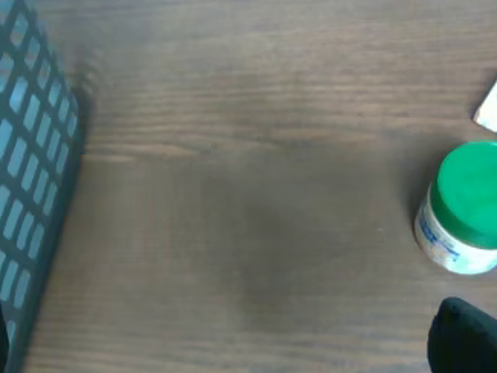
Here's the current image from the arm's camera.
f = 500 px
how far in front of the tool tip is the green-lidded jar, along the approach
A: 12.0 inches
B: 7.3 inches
B
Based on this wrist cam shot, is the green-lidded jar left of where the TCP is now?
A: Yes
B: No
B
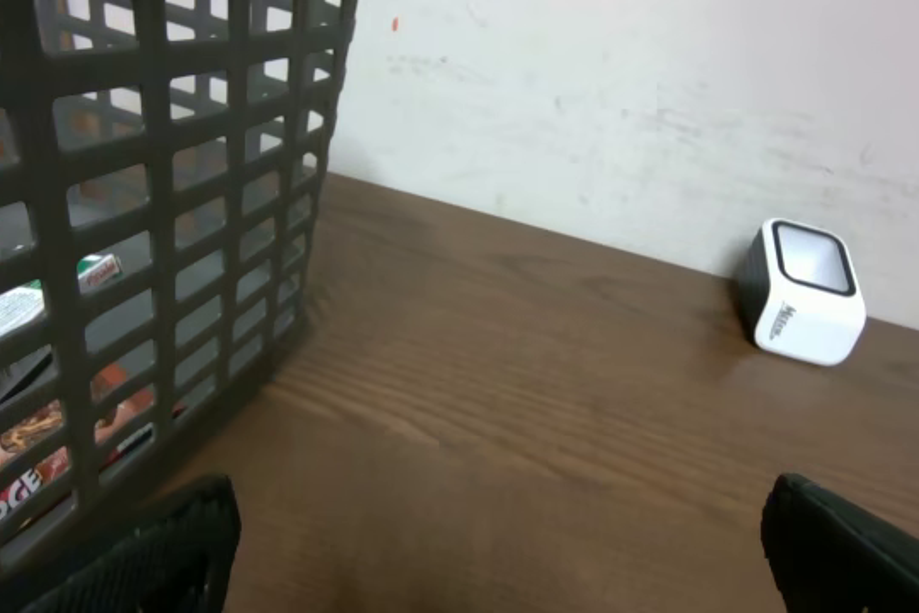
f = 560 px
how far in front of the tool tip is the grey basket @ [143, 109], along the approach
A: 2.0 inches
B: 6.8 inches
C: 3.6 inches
C
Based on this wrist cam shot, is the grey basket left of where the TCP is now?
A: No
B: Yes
B
